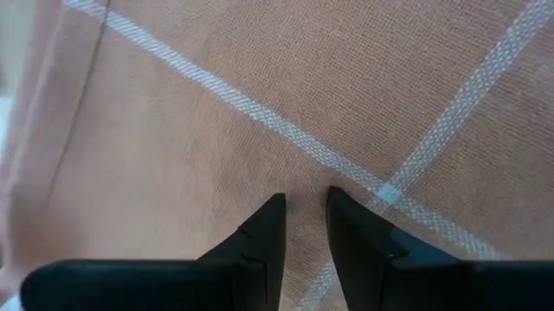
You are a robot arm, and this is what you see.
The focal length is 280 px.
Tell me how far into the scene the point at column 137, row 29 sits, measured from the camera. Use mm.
111mm.
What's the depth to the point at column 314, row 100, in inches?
3.9in.
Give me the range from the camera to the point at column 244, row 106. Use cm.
10.6cm.
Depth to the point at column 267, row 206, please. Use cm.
8.8cm.
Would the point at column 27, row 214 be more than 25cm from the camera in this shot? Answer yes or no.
No.
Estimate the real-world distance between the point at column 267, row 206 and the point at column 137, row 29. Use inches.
3.5in.
